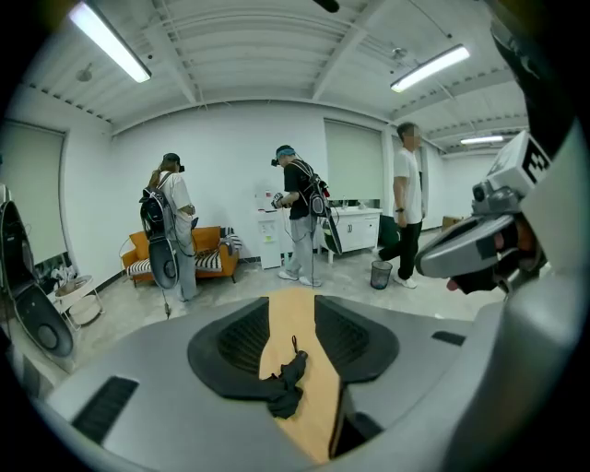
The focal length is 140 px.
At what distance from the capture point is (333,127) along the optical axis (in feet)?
7.088

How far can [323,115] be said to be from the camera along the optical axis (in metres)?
1.979

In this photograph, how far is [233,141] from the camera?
5.773ft

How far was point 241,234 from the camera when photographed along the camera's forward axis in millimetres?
2074

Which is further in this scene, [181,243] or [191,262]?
[191,262]

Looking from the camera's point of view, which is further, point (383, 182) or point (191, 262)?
point (383, 182)

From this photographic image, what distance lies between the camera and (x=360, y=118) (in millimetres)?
2150

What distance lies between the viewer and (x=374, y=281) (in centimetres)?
132.7

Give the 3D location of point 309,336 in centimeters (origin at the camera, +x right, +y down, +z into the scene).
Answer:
(6.4, 42.4, 48.0)

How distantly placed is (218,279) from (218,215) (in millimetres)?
935

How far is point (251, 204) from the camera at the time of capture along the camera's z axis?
201.8cm

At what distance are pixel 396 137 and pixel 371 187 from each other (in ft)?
5.471

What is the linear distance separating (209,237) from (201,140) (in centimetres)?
146.8

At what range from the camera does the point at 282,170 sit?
202.2cm

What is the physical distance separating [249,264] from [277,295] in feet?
5.046

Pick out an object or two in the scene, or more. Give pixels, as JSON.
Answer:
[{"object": "umbrella", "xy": [289, 383]}]

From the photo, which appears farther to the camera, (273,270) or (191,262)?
(273,270)

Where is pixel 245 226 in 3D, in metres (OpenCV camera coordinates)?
(-0.731, -0.086, 2.064)
